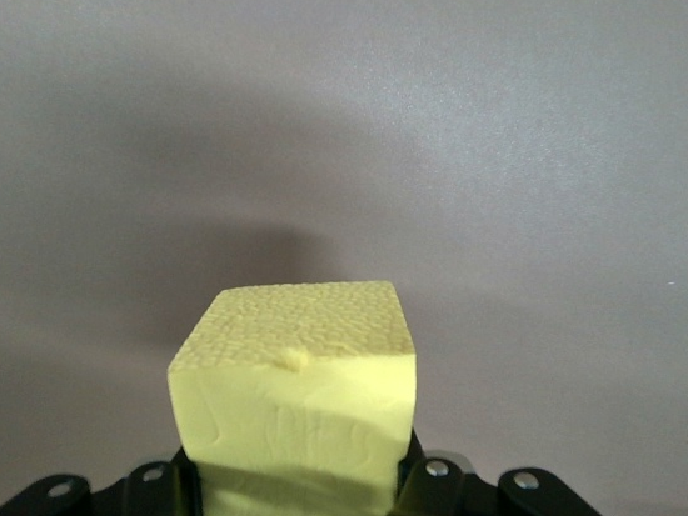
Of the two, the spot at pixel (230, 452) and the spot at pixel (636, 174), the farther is the spot at pixel (636, 174).
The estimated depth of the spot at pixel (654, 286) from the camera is 24 centimetres.
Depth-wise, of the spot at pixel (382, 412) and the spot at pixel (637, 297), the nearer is the spot at pixel (382, 412).
